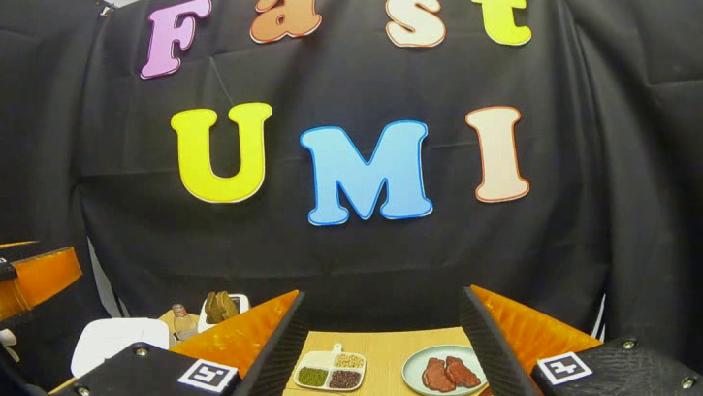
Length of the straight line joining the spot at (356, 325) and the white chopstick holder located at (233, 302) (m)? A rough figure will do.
0.38 m

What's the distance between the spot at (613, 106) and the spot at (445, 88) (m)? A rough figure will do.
0.53 m

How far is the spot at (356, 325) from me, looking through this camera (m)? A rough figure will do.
0.89 m

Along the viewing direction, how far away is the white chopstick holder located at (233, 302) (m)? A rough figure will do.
0.71 m

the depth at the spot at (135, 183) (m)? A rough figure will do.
0.86 m

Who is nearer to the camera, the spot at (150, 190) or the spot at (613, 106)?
the spot at (613, 106)

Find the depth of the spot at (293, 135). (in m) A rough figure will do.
0.83 m

